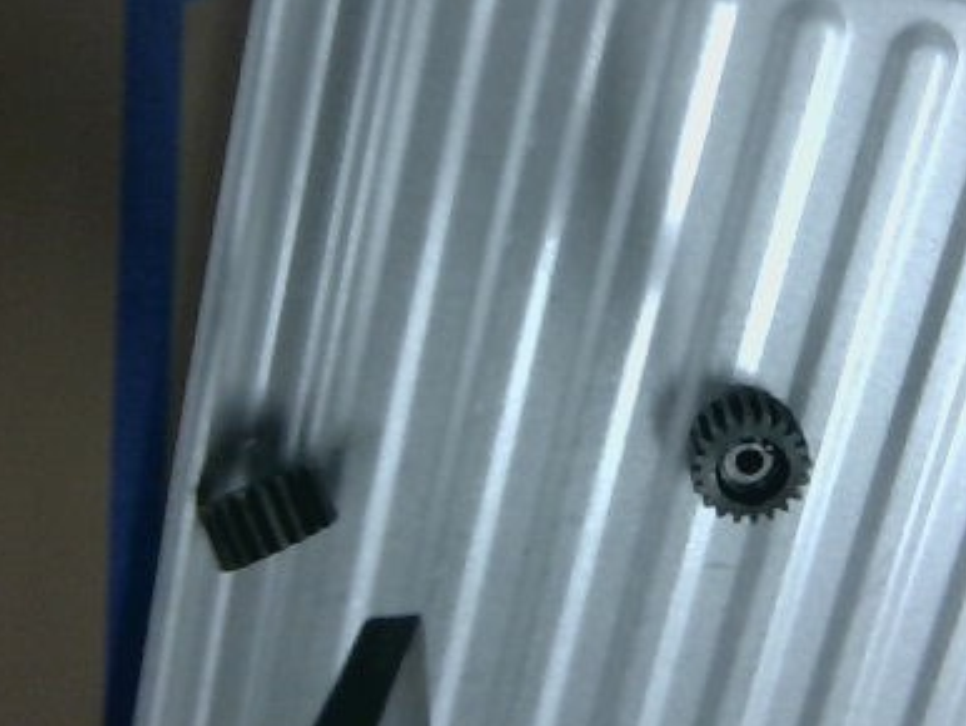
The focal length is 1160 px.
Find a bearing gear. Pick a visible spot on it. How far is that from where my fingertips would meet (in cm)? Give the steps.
Where the fingertips would meet: at (716, 654), depth ≈ 16.0 cm
Bearing gear: at (752, 454), depth ≈ 21.1 cm
Ahead = object depth − fingertip depth = 21.1 − 16.0 = 5.1 cm
Right of the fingertips ≈ 1.0 cm
Down from the fingertips ≈ -1.8 cm
Total distance = √(ahead² + right² + down²) = √(5.1² + 1.0² + (-1.8)²) = 5.5 cm
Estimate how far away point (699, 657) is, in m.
0.228
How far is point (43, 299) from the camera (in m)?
0.210
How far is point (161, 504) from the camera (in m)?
0.220
